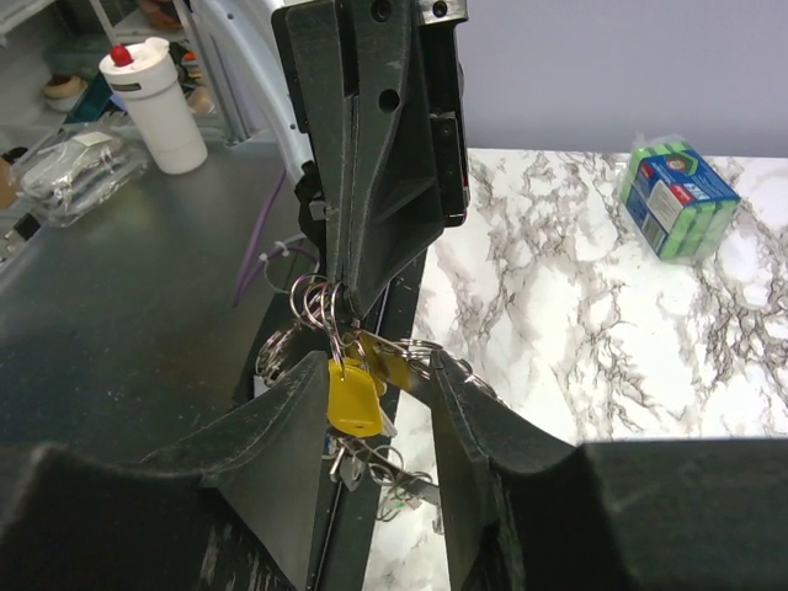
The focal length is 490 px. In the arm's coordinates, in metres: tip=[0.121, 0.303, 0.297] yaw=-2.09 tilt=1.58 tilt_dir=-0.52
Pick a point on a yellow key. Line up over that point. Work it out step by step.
Yellow key: at (353, 406)
Where the gripper would land: (410, 568)
Gap right in the picture ≈ -0.012 m
Gap up in the picture ≈ 0.006 m
Picture right, in the arm's axes = (cos(yaw), sin(yaw)) = (cos(-2.09), sin(-2.09)) = (-0.496, -0.868)
Picture up, in the arm's axes = (-sin(yaw), cos(yaw)) = (0.868, -0.496)
Move = gap right × picture right + gap up × picture up = -0.012 × (-0.496, -0.868) + 0.006 × (0.868, -0.496) = (0.011, 0.007) m
New position = tip + move = (0.121, 0.303) + (0.011, 0.007) = (0.132, 0.310) m
Length of the move = √(0.011² + 0.007²) = 0.013 m
Lined up to begin with (within 0.02 m)? 0.013 < 0.02, so yes
